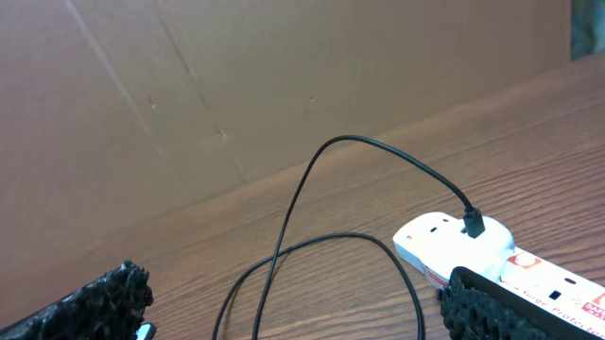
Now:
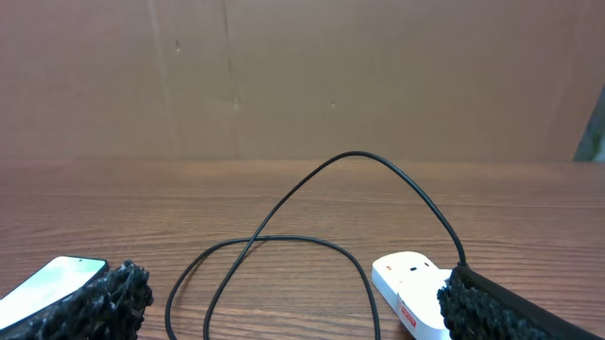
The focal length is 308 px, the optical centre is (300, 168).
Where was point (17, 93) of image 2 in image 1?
[33, 200]
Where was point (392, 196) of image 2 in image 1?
[398, 165]
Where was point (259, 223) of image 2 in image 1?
[278, 237]
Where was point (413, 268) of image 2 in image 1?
[433, 229]
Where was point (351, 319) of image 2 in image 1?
[388, 300]
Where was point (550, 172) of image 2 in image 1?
[550, 81]
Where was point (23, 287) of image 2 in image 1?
out of view
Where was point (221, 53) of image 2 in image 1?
[192, 94]
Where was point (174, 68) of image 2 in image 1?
[156, 124]
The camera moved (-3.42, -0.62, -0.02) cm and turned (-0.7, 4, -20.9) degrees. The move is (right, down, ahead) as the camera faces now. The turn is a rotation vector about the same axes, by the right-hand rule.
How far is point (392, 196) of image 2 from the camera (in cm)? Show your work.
Same point in image 1: (398, 165)
Lens distortion: small
Corrected for the turn = (398, 165) rotated by (0.7, -4, 20.9) degrees = (371, 192)
Disparity in x = 371 - 392 = -21 px
Pixels from centre = 371 - 300 = 71 px
Depth = (focal length · move right - pixels from centre · move ahead) / disparity = (308 · (-3.42) - 71 · (-0.02)) / (-21) = (-1053.36 - (-1.42)) / (-21) = -1051.94 / (-21) = 50.1 cm
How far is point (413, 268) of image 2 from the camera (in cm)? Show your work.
Same point in image 1: (433, 229)
Lens distortion: small
Corrected for the turn = (433, 229) rotated by (0.7, -4, 20.9) degrees = (380, 262)
Disparity in x = 380 - 413 = -33 px
Pixels from centre = 380 - 300 = 80 px
Depth = (focal length · move right - pixels from centre · move ahead) / disparity = (308 · (-3.42) - 80 · (-0.02)) / (-33) = (-1053.36 - (-1.6)) / (-33) = -1051.76 / (-33) = 31.9 cm
